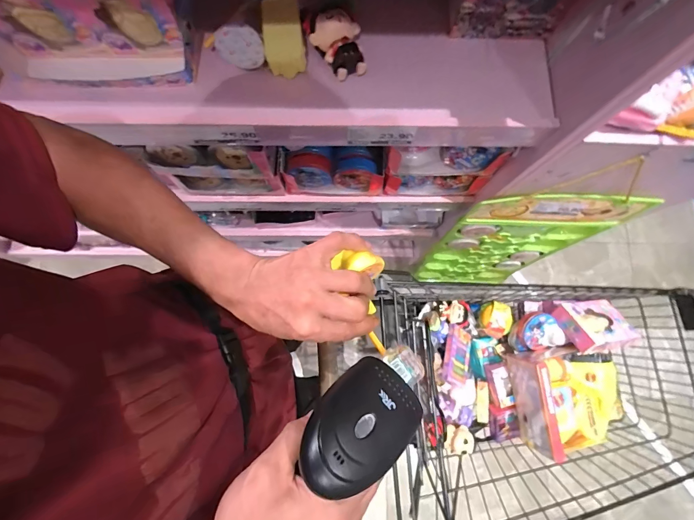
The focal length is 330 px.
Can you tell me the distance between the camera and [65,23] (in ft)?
1.31

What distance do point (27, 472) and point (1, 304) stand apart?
10.1cm

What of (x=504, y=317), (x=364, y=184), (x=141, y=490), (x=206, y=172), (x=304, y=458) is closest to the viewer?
(x=304, y=458)

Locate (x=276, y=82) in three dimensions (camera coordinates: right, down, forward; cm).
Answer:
(-9.6, -24.4, 45.6)

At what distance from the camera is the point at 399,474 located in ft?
1.76

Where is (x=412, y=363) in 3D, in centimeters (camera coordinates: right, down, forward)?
(5.8, 9.3, 29.8)

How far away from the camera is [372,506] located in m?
1.28

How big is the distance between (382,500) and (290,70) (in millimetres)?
1457

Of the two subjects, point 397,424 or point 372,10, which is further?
point 372,10

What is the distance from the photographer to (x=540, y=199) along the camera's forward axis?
60.4cm

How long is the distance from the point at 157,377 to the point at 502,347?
0.82 metres

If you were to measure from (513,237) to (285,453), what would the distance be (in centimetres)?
73.8

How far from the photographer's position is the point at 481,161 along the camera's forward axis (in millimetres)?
592

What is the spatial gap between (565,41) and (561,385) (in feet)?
2.20

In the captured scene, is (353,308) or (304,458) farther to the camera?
(353,308)

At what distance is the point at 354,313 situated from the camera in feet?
0.91

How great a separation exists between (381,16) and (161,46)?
31.7 cm

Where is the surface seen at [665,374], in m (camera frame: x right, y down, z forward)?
(0.693, 0.249, 0.724)

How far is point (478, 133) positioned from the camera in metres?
0.46

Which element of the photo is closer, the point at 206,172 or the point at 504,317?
the point at 206,172

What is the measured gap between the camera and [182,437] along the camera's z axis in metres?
0.29

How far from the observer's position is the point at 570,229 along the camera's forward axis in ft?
2.37

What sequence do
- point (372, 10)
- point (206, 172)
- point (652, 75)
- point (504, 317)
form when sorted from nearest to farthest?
point (652, 75) < point (372, 10) < point (206, 172) < point (504, 317)
